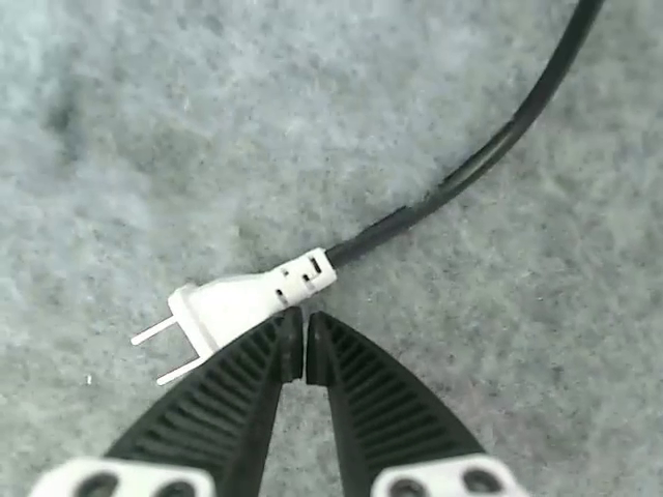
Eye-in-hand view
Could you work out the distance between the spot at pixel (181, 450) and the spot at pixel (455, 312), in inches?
About 3.1 inches.
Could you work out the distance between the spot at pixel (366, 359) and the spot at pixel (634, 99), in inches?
About 3.6 inches.
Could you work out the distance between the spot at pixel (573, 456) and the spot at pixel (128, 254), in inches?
About 5.7 inches.
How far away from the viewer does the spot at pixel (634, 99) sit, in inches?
About 4.6 inches.
